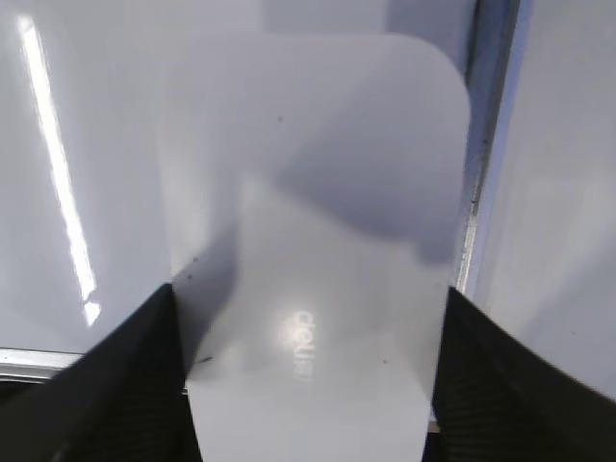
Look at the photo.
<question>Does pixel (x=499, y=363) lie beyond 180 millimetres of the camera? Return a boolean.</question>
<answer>false</answer>
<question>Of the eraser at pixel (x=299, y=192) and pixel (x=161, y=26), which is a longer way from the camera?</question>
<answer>pixel (x=161, y=26)</answer>
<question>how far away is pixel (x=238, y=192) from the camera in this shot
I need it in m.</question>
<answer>approx. 0.095 metres</answer>
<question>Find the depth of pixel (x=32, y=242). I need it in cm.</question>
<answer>approx. 22.4 centimetres</answer>
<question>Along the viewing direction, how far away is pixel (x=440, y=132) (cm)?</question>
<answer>approx. 8.9 centimetres</answer>
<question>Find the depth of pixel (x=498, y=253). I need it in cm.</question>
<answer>approx. 21.4 centimetres</answer>
